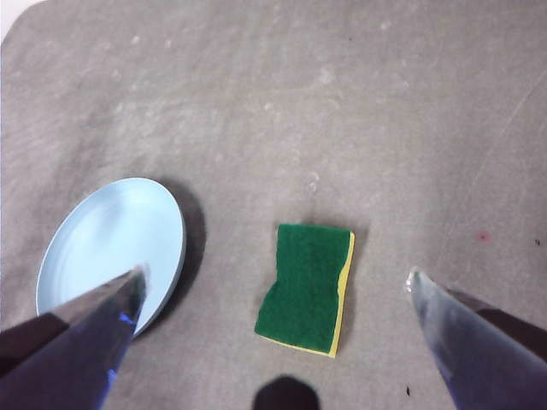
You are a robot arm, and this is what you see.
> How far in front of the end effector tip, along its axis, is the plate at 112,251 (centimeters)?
28.9 cm
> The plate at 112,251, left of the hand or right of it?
left
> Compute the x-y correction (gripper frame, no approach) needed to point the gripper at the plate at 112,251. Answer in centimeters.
left by 19.6 cm, down by 14.4 cm
